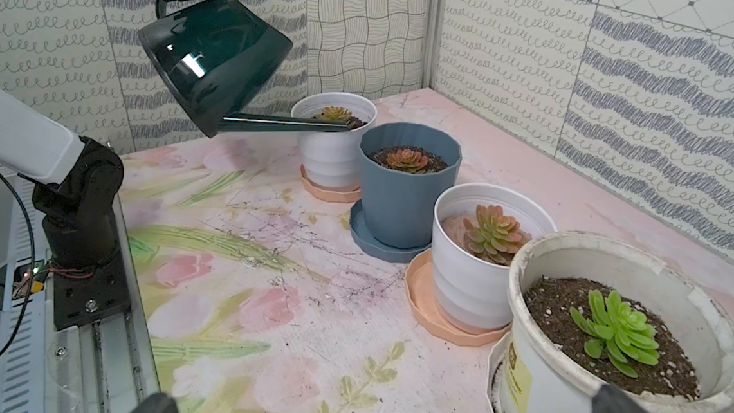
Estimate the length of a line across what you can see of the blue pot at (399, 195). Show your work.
Real span ~ 17.0 cm
Edge pixels: (385, 244), (417, 124)
Span in pixels = sqrt((417 - 385)**2 + (244 - 124)**2) = 124 px
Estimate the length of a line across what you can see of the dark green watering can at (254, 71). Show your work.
Real span ~ 16.5 cm
Edge pixels: (190, 117), (292, 46)
Span in pixels = sqrt((292 - 190)**2 + (117 - 46)**2) = 124 px
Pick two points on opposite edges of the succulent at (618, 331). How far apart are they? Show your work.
Real span ~ 5.4 cm
Edge pixels: (586, 354), (644, 313)
Span in pixels = sqrt((644 - 586)**2 + (354 - 313)**2) = 71 px
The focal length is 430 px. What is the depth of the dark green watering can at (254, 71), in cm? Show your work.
Distance from the camera = focal length * real span / span in pixels = 430 * 16.5 / 124 = 57.2 cm
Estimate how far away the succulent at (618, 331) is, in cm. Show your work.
Distance from the camera = focal length * real span / span in pixels = 430 * 5.4 / 71 = 32.7 cm
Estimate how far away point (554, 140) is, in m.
0.854
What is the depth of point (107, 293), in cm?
49.2
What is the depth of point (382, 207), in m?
0.550
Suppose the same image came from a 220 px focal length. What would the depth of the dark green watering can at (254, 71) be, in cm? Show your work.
Distance from the camera = focal length * real span / span in pixels = 220 * 16.5 / 124 = 29.3 cm
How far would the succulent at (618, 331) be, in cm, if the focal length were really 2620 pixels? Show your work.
Distance from the camera = focal length * real span / span in pixels = 2620 * 5.4 / 71 = 199.3 cm
